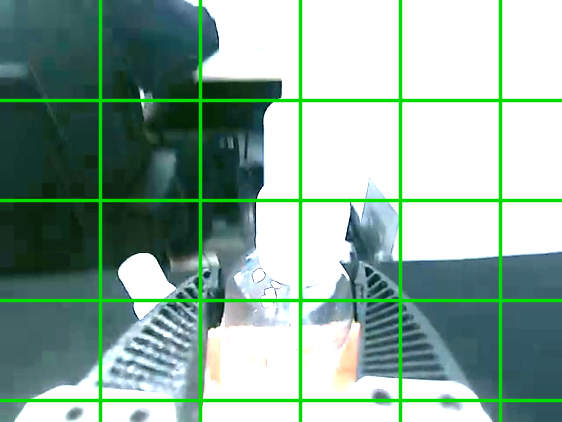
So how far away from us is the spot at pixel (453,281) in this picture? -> 38.5 centimeters.
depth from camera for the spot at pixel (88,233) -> 67.9 centimeters.
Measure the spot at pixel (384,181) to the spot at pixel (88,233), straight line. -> 74.6 centimeters.
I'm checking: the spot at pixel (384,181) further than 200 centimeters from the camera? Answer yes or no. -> No.
